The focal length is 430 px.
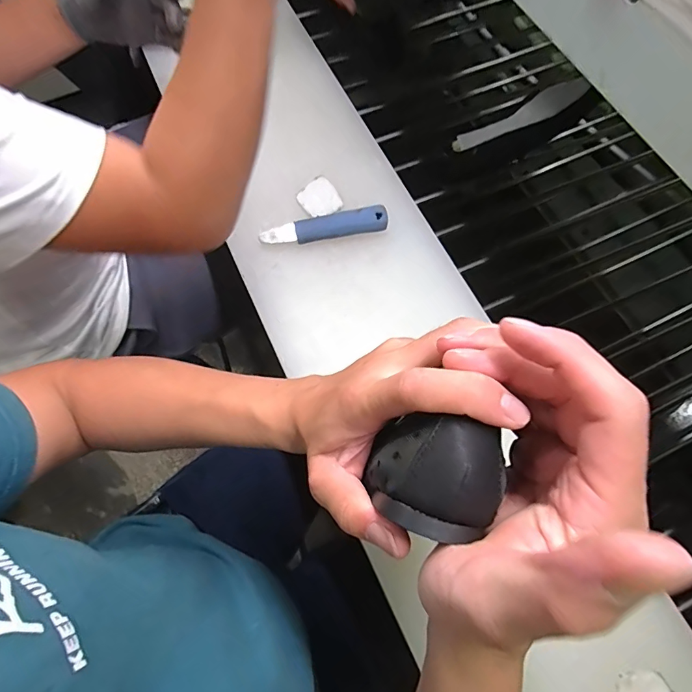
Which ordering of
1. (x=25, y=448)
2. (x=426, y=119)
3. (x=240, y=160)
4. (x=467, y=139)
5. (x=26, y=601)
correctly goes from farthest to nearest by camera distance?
(x=426, y=119), (x=467, y=139), (x=240, y=160), (x=25, y=448), (x=26, y=601)

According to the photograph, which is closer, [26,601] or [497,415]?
[497,415]

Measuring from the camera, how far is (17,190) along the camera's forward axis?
309 mm

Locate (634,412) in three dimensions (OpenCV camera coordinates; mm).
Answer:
(102, 24, 154)

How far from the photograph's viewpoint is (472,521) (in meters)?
0.184

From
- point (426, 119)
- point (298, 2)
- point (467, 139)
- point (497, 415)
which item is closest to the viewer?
point (497, 415)

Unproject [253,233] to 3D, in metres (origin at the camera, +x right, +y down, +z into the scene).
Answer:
(-0.112, -0.136, 0.523)

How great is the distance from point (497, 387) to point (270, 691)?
0.288 meters

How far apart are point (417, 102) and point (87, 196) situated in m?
0.561

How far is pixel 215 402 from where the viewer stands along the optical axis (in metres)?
0.332

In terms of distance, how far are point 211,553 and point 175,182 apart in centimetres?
36.9

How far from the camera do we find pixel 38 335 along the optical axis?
548 millimetres

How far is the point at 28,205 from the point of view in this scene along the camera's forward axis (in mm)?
317

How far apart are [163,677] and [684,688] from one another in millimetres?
432

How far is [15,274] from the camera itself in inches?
18.73

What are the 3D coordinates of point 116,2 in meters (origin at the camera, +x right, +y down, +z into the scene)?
(-0.270, -0.404, 0.510)

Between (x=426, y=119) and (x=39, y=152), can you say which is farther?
(x=426, y=119)

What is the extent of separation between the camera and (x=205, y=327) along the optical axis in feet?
2.560

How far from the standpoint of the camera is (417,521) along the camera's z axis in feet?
0.614

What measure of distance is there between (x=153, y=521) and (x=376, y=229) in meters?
0.452

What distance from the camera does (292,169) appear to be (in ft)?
1.772

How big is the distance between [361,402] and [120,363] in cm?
25.3

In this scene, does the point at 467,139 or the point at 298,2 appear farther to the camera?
the point at 298,2
